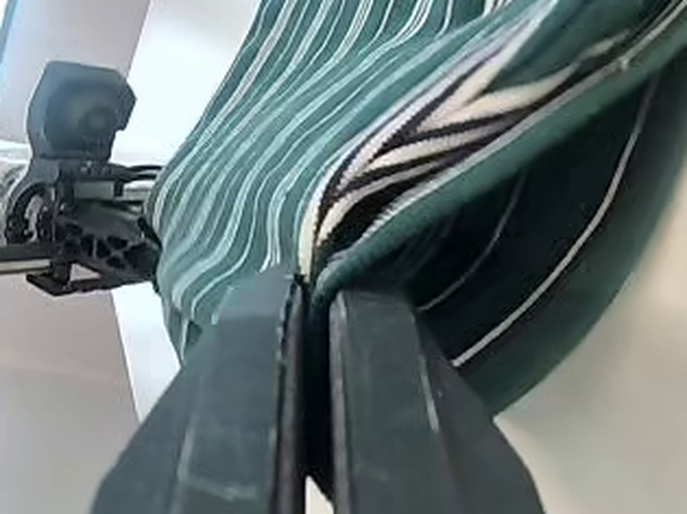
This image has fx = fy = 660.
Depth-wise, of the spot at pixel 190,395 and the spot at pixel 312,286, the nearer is the spot at pixel 190,395.
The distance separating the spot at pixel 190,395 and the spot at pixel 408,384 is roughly 1 inch.
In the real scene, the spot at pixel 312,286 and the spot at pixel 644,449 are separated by 2 inches, point to point.
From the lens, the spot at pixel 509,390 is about 5 inches away.
